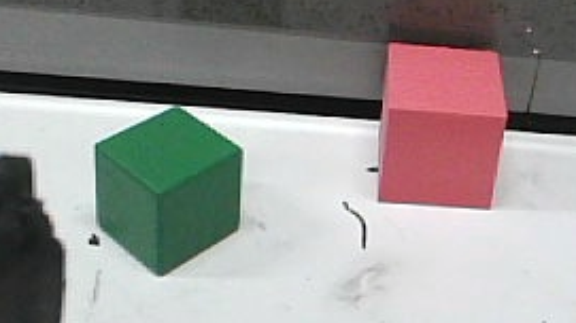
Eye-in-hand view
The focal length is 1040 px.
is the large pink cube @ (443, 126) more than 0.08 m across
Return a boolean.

false

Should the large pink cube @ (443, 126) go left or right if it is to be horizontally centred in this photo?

left

